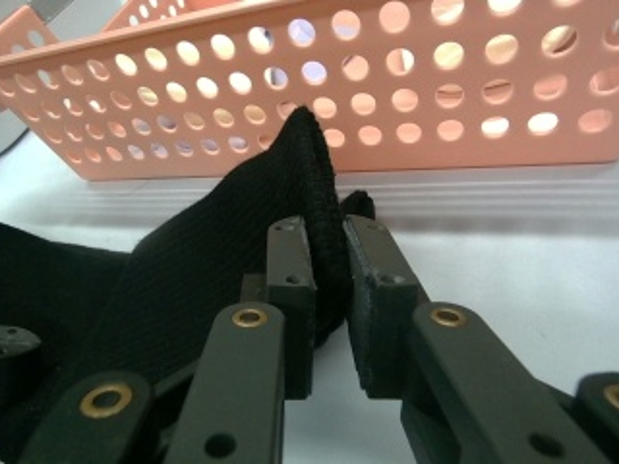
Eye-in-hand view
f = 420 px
**Question:** How far is the spot at [560, 289] to the pink basket seen at [424, 87]?
**Answer:** approximately 0.078 m

**Question:** What depth does the camera see the spot at [72, 327] at?
**Answer:** approximately 0.169 m

**Question:** Judge whether the pink basket seen at [424, 87] lies more than 0.06 m away from the camera. Reply YES or NO.
**Answer:** YES

**Question:** Please report the distance between the lens and the spot at [560, 289].
**Answer:** approximately 0.132 m

**Question:** nearer the camera? the spot at [312, 28] or the spot at [12, 60]
**Answer:** the spot at [312, 28]

**Question:** How far back from the lens is the spot at [68, 132]?
**Answer:** approximately 0.209 m

